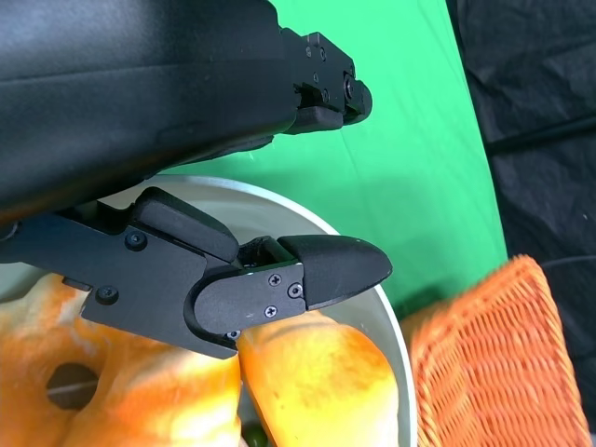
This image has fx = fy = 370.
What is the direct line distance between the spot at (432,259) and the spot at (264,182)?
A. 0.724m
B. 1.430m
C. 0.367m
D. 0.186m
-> D
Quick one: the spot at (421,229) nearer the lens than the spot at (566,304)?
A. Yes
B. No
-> A
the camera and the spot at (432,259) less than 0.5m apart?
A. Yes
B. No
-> A
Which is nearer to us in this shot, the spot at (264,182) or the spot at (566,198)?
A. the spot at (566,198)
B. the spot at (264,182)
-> B
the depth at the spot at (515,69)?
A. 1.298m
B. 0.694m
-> B
